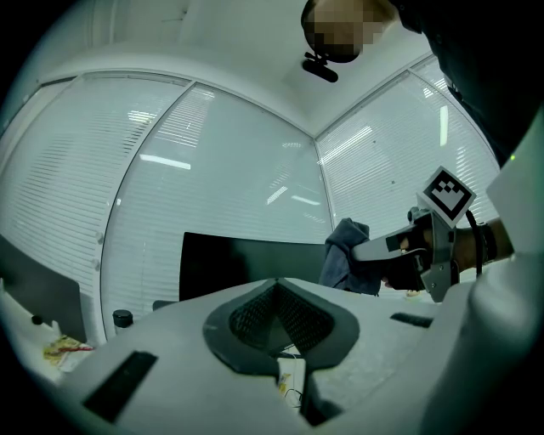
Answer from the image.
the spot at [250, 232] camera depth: 59.2 cm.
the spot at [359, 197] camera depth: 82.7 cm.
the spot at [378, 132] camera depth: 71.3 cm.
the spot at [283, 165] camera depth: 86.9 cm.
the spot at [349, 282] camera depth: 16.0 cm.
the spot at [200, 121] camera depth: 60.2 cm.
